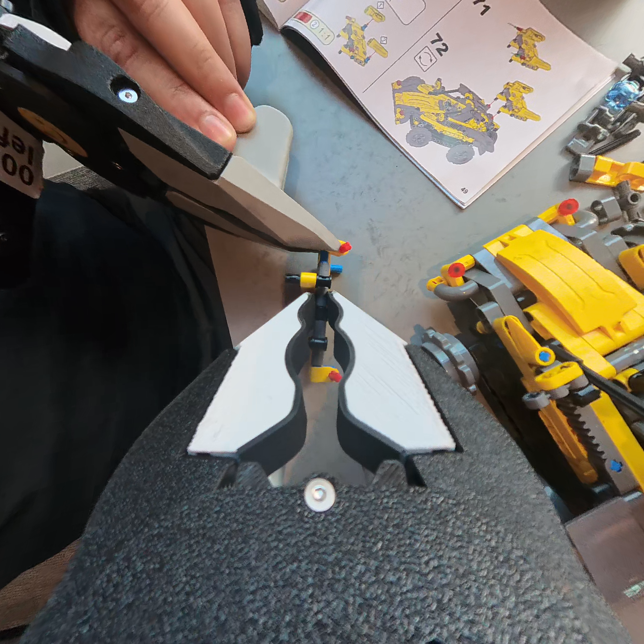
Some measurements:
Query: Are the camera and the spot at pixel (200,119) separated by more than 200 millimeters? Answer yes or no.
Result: No
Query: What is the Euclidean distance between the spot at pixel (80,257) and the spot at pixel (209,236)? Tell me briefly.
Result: approx 101 millimeters
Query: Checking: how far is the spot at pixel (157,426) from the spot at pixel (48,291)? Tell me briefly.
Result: roughly 176 millimeters
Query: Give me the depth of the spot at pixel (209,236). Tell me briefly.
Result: Close to 186 millimeters.
